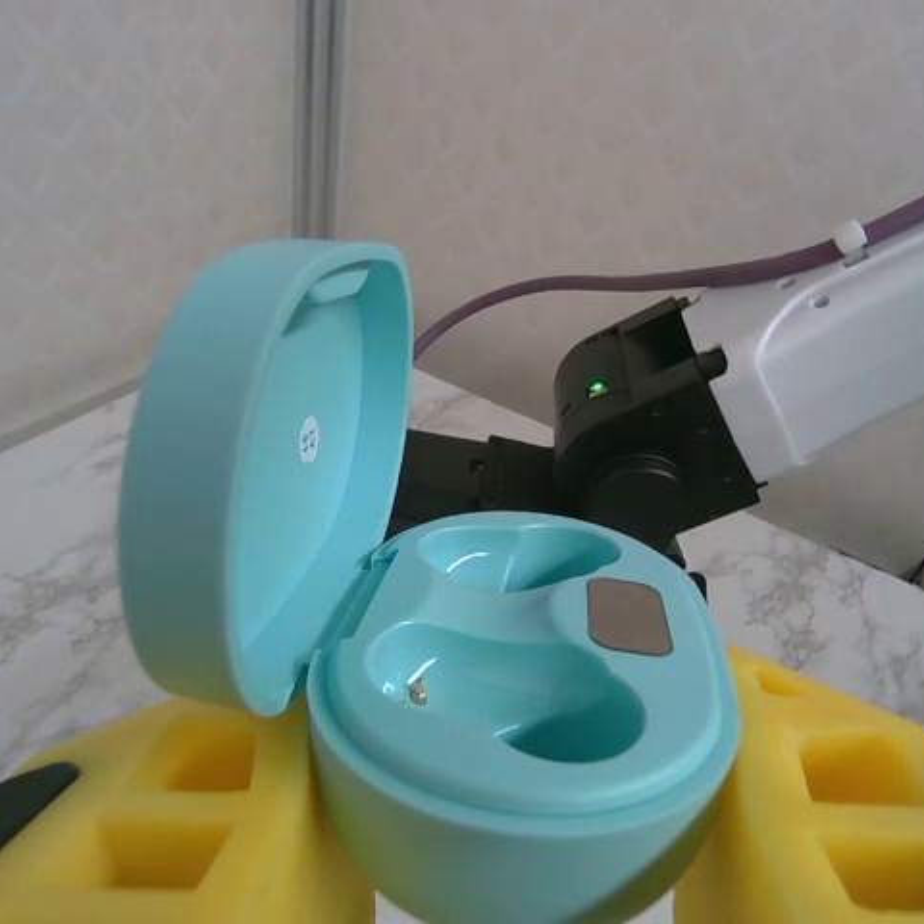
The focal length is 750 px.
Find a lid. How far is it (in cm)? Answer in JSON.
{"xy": [237, 511], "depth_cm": 5.9}
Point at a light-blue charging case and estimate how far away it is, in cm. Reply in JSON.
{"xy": [524, 765], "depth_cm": 6.0}
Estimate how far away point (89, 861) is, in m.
0.057
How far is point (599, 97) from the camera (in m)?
0.668
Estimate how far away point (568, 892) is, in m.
0.061
